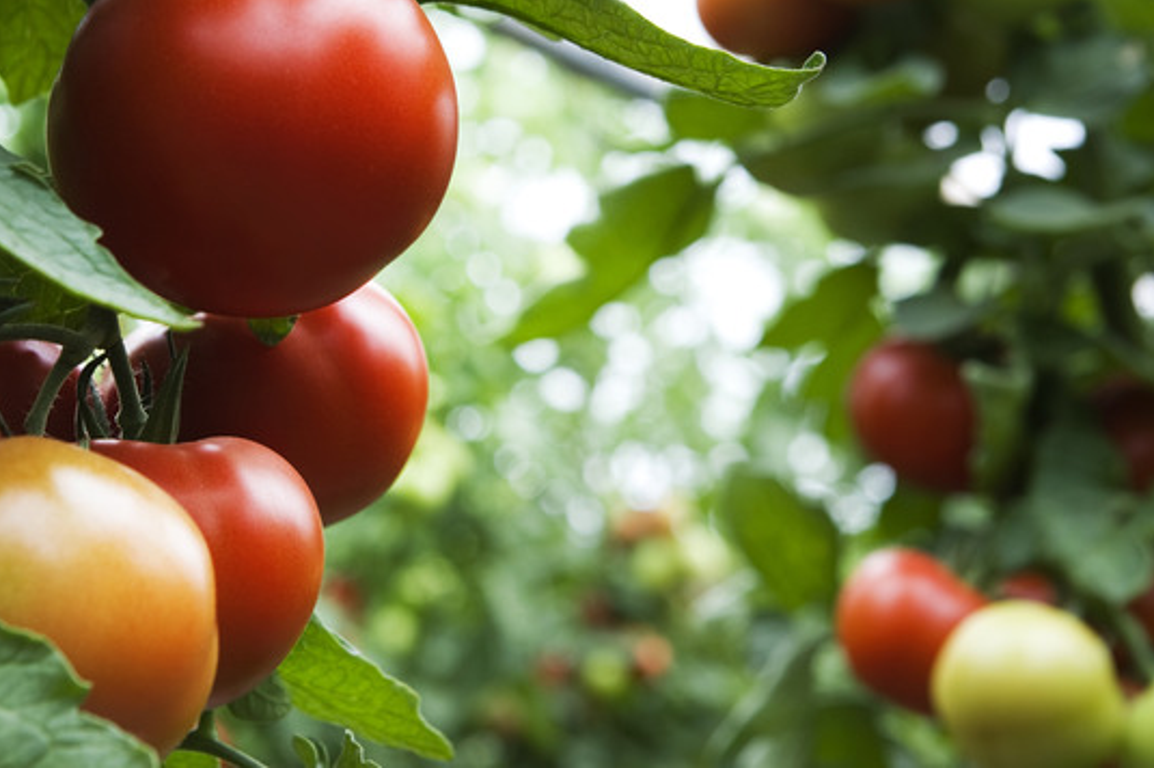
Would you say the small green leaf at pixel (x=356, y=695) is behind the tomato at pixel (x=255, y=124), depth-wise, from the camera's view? Yep.
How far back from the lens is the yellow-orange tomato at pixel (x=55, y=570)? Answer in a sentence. The distance between the lens and the yellow-orange tomato at pixel (x=55, y=570) is 40 centimetres.
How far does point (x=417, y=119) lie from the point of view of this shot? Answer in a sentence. Point (x=417, y=119) appears at a camera distance of 46 centimetres.
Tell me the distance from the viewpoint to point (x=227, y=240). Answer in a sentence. The depth of point (x=227, y=240) is 45 centimetres.
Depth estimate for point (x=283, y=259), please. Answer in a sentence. The scene depth at point (x=283, y=259) is 45 centimetres.
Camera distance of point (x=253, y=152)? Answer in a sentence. Seen from the camera, point (x=253, y=152) lies at a depth of 45 centimetres.
